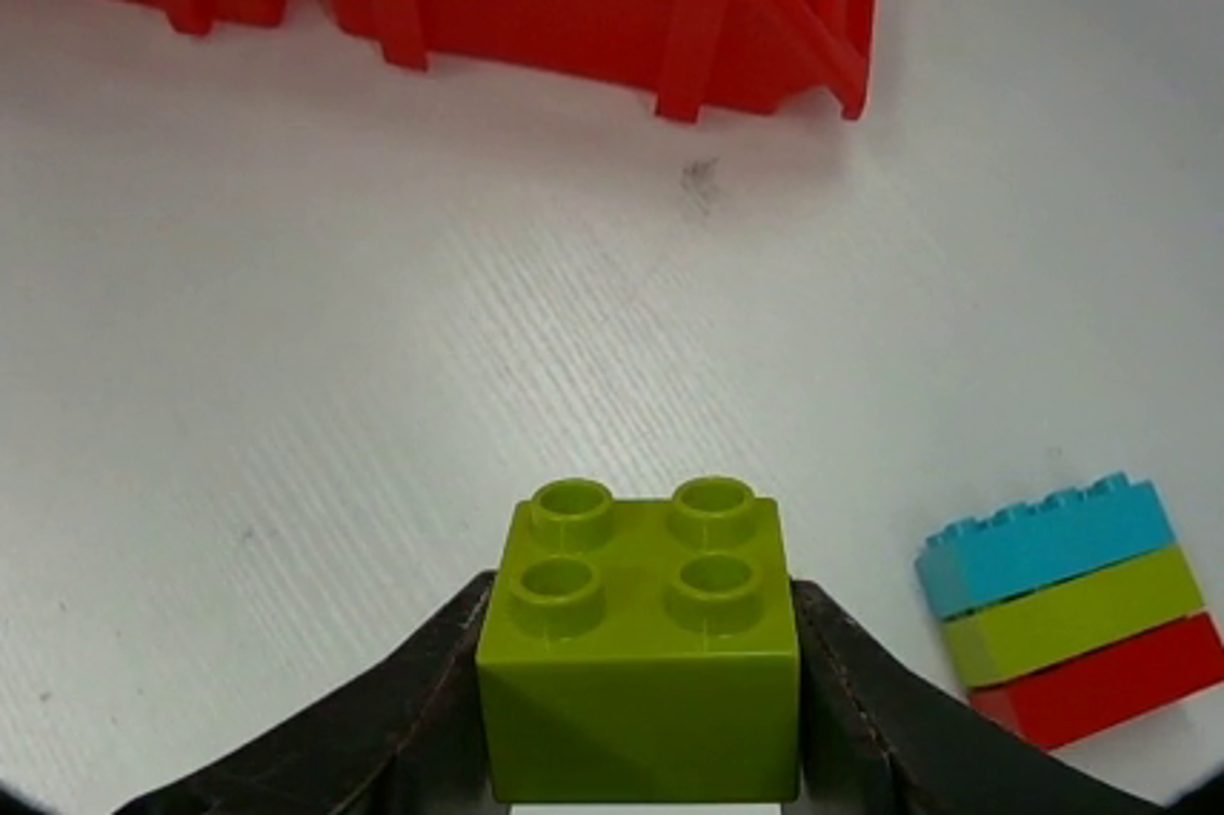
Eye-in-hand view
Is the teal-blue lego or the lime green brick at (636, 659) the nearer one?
The lime green brick.

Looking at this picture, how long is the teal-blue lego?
2.7 in.

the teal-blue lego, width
0.9 in.

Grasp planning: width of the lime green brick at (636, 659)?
1.3 in.

